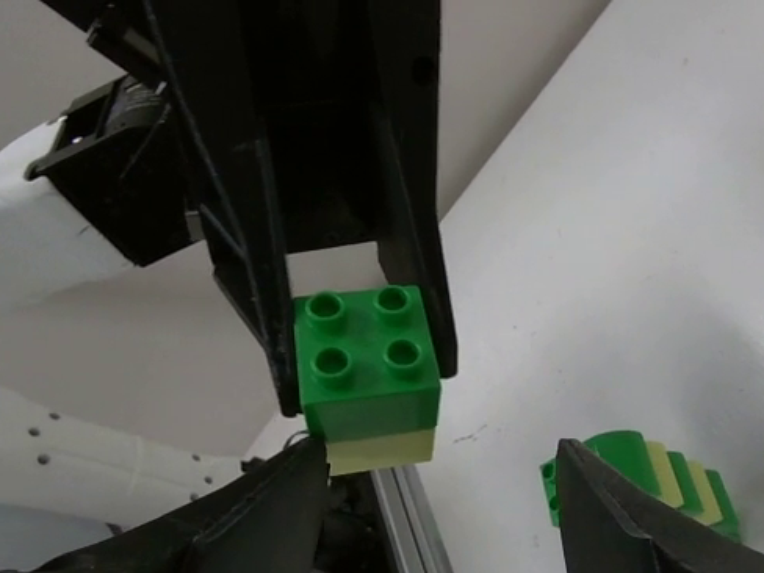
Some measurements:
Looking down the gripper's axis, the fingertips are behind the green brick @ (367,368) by 1.0cm.
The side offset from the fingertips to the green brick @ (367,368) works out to 1.6cm left.
